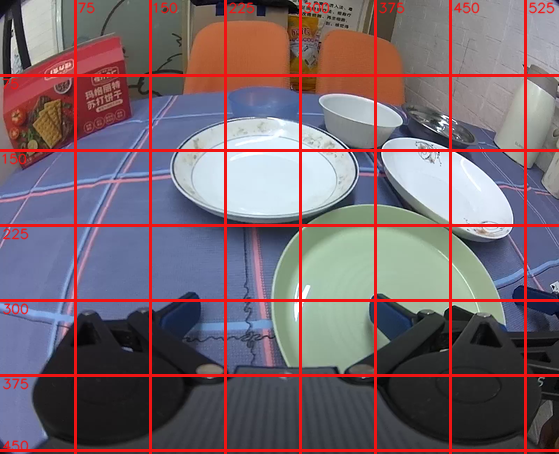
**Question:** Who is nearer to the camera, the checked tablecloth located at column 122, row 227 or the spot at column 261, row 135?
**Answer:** That would be the checked tablecloth located at column 122, row 227.

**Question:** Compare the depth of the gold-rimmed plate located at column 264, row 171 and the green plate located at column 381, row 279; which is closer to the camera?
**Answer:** the green plate

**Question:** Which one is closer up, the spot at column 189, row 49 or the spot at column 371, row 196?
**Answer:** The spot at column 371, row 196 is closer to the camera.

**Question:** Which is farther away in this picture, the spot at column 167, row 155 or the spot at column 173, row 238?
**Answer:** I think the spot at column 167, row 155.

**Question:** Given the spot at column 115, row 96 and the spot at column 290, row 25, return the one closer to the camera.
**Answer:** The spot at column 115, row 96 is closest.

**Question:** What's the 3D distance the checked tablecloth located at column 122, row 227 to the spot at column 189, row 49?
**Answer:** roughly 121.1 centimeters

